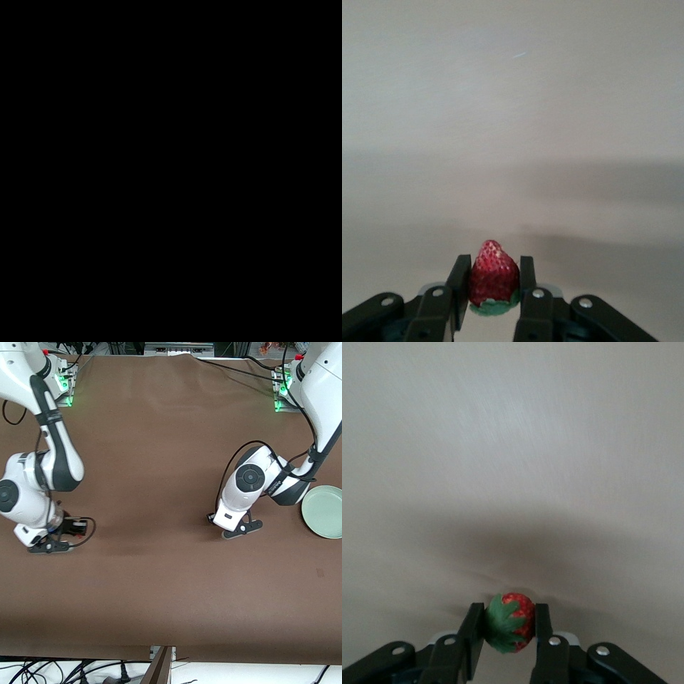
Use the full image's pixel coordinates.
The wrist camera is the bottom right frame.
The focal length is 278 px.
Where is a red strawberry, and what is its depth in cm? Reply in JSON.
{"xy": [514, 623], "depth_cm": 13.8}
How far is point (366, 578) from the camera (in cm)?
17.6
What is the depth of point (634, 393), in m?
0.164
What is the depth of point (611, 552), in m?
0.176
